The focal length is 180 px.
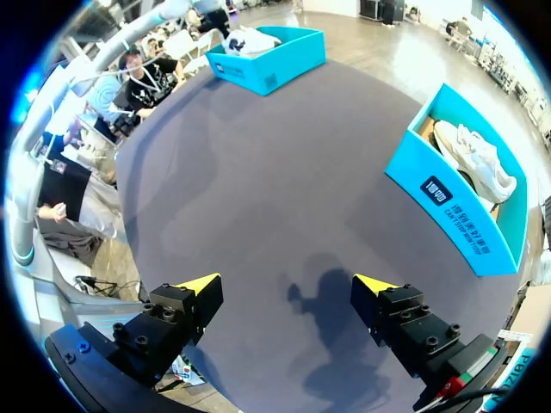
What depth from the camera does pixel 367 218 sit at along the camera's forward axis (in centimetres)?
32.5

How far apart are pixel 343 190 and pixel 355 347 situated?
0.314m

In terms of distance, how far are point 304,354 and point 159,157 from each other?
69.7 centimetres

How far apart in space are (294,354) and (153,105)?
185.4cm

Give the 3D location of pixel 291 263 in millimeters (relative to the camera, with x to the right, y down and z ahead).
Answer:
(7, 96, 325)

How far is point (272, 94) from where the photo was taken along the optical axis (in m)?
0.473

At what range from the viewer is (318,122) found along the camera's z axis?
40.9 centimetres

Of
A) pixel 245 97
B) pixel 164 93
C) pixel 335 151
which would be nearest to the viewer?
pixel 335 151

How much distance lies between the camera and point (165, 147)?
19.59 inches

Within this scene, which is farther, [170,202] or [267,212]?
[170,202]

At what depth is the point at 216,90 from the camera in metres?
0.543

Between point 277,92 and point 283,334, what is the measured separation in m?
0.629

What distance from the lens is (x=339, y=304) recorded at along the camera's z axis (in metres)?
0.288

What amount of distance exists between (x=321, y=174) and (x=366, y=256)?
0.188 meters

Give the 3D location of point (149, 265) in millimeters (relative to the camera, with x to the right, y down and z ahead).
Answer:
(-383, 149, 377)

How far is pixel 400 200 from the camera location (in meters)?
0.322

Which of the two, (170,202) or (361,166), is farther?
(170,202)

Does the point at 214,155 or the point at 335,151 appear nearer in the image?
the point at 335,151

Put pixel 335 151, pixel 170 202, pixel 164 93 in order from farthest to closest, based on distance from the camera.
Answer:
pixel 164 93, pixel 170 202, pixel 335 151

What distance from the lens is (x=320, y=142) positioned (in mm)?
390

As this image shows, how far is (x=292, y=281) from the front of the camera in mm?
315

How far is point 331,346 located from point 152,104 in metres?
1.884

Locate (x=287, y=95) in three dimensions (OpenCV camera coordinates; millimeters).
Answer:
(0, -348, 460)
